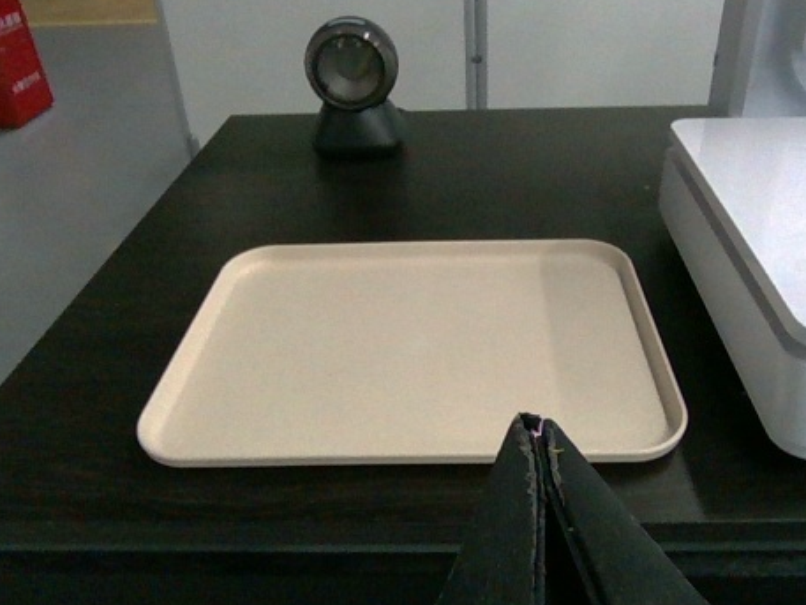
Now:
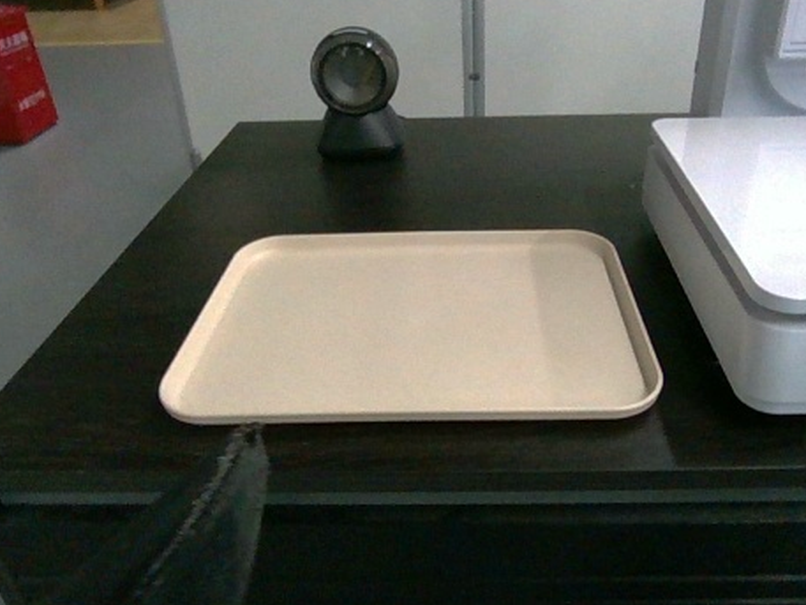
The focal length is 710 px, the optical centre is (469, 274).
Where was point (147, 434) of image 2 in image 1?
[125, 477]
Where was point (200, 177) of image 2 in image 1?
[188, 178]
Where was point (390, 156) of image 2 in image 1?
[390, 154]
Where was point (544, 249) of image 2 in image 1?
[554, 262]
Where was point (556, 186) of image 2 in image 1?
[566, 187]
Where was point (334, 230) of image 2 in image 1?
[330, 237]
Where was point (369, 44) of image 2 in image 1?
[366, 36]
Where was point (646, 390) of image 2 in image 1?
[669, 429]
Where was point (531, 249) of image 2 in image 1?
[541, 262]
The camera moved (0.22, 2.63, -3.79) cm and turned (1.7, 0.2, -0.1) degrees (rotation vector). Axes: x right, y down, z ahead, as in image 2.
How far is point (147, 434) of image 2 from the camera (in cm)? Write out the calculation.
Same point in image 1: (125, 477)
Lens distortion: small
With the camera's turn undone = (125, 477) rotated by (-1.7, -0.2, 0.1) degrees = (118, 500)
Parallax in y = 500 − 434 = 66 px
Pixels from centre = 500 − 274 = 226 px
Depth = (focal length × move down − pixels from centre × move ahead) / parallax = (710 × 2.63 − 226 × (-3.79)) / 66 = (1867.3 − (-856.54)) / 66 = 2723.84 / 66 = 41.3 cm
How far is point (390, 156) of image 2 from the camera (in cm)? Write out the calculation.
Same point in image 1: (390, 154)
Lens distortion: small
With the camera's turn undone = (390, 154) rotated by (-1.7, -0.2, 0.1) degrees = (388, 175)
Parallax in y = 175 − 156 = 19 px
Pixels from centre = 175 − 274 = -99 px
Depth = (focal length × move down − pixels from centre × move ahead) / parallax = (710 × 2.63 − (-99) × (-3.79)) / 19 = (1867.3 − 375.21) / 19 = 1492.09 / 19 = 78.5 cm
